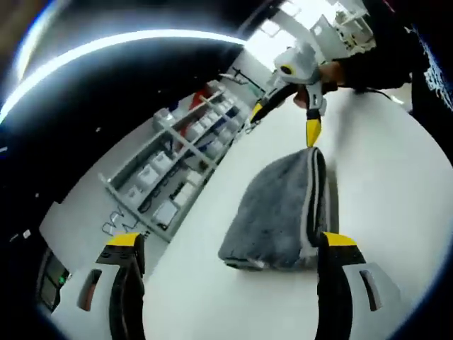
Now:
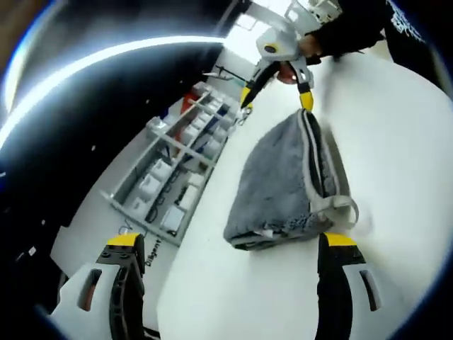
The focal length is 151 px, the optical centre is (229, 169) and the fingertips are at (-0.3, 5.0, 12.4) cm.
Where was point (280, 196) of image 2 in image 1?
[277, 232]
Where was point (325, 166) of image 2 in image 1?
[322, 212]
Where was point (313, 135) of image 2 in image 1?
[318, 178]
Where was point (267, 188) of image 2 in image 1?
[266, 220]
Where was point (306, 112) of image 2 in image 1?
[317, 153]
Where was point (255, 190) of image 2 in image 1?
[255, 219]
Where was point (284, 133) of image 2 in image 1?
[292, 168]
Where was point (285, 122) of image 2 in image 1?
[294, 155]
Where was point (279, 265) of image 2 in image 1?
[268, 289]
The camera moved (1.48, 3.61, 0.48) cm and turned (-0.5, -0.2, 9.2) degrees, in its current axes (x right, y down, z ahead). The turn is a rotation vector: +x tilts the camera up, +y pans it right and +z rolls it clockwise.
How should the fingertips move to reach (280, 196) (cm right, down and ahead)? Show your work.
In image 1: (277, 232)
Lens distortion: too large to triangulate
Estimated depth ≈ 14.4 cm
Right of the camera ≈ 5.2 cm
Down from the camera ≈ 2.7 cm
Offset = (right, down, depth) − fingertips = (5.2, 2.7, 14.4) − (-0.3, 5.0, 12.4) = (5.5, -2.3, 2.0) cm
Between the fingers? no
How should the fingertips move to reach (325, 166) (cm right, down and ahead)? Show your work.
In image 1: (322, 212)
Lens distortion: too large to triangulate
Estimated depth ≈ 13.3 cm
Right of the camera ≈ 10.0 cm
Down from the camera ≈ -0.4 cm
Offset = (right, down, depth) − fingertips = (10.0, -0.4, 13.3) − (-0.3, 5.0, 12.4) = (10.3, -5.4, 0.9) cm
Between the fingers? no
